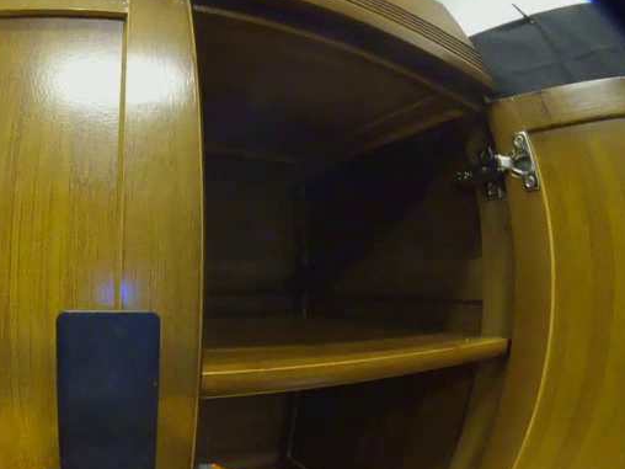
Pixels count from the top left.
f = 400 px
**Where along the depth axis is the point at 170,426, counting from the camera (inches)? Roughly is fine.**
Looks like 5 in.

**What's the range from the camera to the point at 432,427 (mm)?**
Close to 347 mm.

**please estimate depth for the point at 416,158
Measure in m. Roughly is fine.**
Close to 0.43 m.

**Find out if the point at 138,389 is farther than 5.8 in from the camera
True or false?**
False.

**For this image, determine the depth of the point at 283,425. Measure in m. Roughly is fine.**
Roughly 0.54 m.

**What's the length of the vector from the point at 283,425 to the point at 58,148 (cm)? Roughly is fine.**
My estimate is 56 cm.

